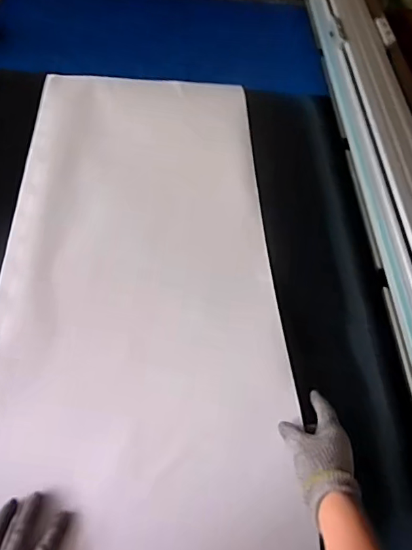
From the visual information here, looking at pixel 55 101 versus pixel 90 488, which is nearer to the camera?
pixel 90 488

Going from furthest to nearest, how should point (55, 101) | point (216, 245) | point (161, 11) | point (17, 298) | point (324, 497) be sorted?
1. point (161, 11)
2. point (55, 101)
3. point (216, 245)
4. point (17, 298)
5. point (324, 497)

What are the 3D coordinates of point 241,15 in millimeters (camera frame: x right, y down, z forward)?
(96, -713, 1189)

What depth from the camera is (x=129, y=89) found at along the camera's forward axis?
0.974 m

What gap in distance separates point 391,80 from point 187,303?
1.956 feet

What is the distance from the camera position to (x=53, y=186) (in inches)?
31.90

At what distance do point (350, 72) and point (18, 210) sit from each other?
27.63 inches

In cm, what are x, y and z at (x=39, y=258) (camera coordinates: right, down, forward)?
(-28.4, -2.9, 74.7)

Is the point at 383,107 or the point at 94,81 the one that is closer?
the point at 383,107

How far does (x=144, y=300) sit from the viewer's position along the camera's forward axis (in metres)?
0.757

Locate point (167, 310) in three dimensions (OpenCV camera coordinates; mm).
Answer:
(-67, 52, 754)

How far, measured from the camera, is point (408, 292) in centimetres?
71.6

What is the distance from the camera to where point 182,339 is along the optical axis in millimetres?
727

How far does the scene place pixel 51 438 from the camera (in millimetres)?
635

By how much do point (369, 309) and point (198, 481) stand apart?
1.354 ft

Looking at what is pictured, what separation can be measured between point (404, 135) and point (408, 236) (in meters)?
0.210

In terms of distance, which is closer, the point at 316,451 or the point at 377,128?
the point at 316,451

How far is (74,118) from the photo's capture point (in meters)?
0.896

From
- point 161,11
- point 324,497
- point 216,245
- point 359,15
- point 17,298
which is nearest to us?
point 324,497

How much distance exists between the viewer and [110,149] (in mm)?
879

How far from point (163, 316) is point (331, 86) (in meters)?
0.630

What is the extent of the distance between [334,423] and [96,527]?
0.991 ft

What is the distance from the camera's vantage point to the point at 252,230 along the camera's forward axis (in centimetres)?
82.4
